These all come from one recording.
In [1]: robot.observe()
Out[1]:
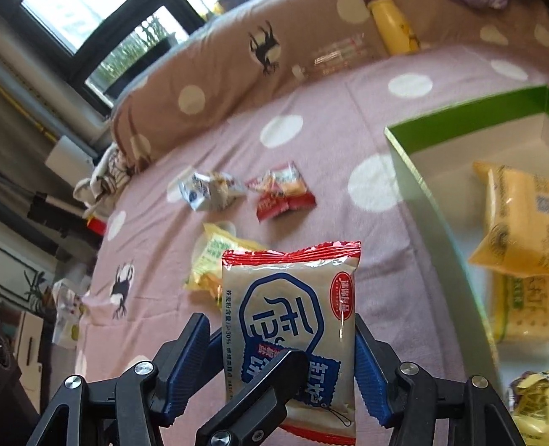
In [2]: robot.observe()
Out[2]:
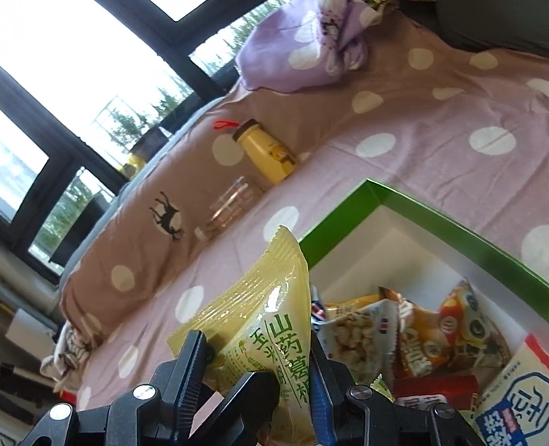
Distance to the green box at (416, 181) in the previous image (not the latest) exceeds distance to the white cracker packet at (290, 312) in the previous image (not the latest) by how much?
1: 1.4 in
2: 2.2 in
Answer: 1
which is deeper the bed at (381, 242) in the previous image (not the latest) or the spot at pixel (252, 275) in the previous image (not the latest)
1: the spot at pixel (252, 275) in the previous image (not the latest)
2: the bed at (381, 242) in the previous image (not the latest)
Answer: 2
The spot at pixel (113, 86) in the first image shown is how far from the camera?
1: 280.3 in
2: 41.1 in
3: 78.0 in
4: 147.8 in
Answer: 2
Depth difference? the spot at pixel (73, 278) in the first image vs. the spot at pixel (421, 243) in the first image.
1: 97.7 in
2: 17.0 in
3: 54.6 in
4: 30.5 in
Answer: 3
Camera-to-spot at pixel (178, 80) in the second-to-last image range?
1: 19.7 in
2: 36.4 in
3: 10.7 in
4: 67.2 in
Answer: 1
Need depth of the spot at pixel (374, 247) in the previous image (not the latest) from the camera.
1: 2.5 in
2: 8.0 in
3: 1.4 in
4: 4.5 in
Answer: 2
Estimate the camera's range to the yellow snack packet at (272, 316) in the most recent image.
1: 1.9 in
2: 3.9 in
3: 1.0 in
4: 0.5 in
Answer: 2
